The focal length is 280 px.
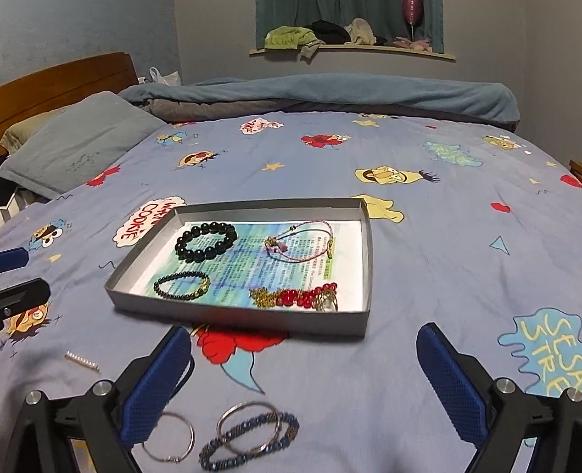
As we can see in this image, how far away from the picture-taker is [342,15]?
6.609 feet

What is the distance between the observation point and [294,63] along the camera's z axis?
1951 millimetres

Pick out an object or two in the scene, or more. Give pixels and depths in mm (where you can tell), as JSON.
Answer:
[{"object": "pink cord bracelet", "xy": [300, 244]}, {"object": "large black bead bracelet", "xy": [206, 240]}, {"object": "quilt", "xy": [442, 234], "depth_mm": 339}, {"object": "wooden headboard", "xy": [29, 92]}, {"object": "small dark bead bracelet", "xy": [181, 285]}, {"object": "grey tray", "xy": [369, 267], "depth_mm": 268}]

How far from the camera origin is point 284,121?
0.95 metres

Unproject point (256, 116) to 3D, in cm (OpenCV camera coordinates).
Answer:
(-14.0, -47.5, 104.8)

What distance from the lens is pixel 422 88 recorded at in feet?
3.03

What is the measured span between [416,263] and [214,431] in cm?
26.7

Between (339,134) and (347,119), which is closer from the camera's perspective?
(339,134)

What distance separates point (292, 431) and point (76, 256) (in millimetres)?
456

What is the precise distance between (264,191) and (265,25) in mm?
2076

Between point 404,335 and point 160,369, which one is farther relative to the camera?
point 404,335

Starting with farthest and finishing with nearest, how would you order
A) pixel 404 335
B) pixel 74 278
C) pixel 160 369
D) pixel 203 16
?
pixel 203 16 > pixel 74 278 > pixel 404 335 > pixel 160 369

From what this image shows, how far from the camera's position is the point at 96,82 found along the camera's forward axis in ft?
3.76

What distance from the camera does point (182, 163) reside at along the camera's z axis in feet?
2.31

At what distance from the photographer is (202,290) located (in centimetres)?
30.3

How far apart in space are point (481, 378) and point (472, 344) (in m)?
0.18

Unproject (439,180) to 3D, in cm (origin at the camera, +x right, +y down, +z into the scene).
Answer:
(28.0, -11.0, 47.5)

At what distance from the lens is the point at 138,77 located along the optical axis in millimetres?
1554
